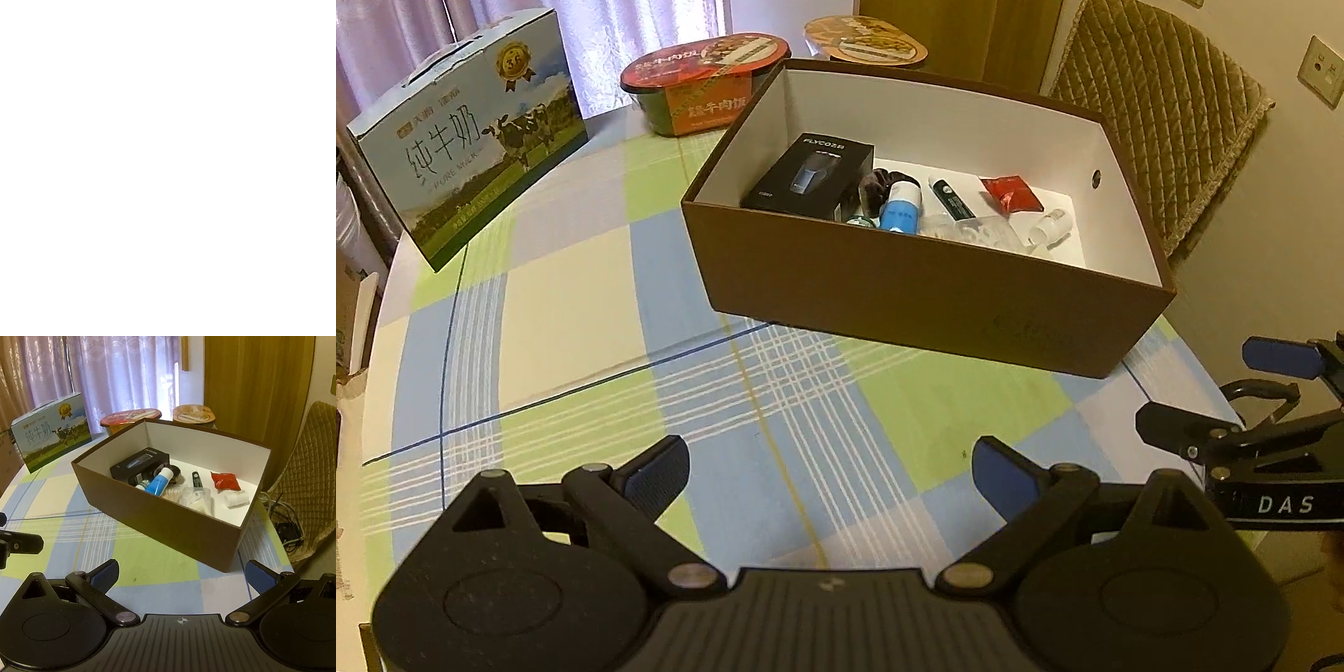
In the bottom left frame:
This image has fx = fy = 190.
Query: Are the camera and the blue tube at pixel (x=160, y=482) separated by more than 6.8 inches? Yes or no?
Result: yes
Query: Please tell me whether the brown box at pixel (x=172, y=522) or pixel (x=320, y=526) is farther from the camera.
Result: My answer is pixel (x=320, y=526).
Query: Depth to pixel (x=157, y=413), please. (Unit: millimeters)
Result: That's 587 millimeters.
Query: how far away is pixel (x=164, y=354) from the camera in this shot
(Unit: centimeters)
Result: Roughly 110.7 centimeters from the viewpoint.
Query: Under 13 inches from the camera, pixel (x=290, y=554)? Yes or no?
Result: no
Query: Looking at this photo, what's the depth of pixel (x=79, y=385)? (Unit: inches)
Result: Roughly 47.7 inches.
